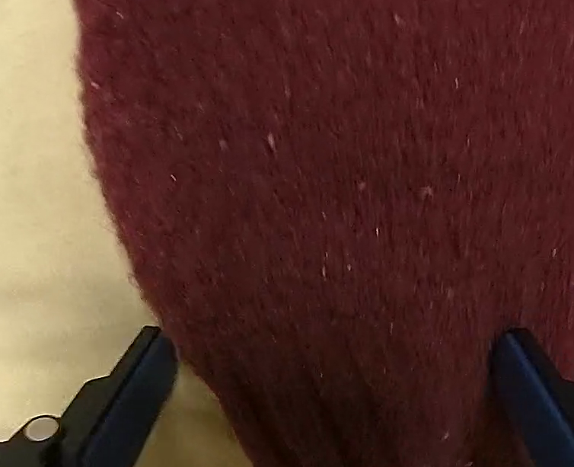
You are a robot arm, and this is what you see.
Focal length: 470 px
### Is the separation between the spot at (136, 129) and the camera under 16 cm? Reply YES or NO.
YES

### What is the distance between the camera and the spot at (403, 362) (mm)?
Looks like 115 mm.

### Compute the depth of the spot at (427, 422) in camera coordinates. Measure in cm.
Roughly 11.4 cm.

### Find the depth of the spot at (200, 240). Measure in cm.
It's about 11.7 cm away.

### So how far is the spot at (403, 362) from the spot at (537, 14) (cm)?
~11.0 cm

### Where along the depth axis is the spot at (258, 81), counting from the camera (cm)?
Maybe 11.8 cm.

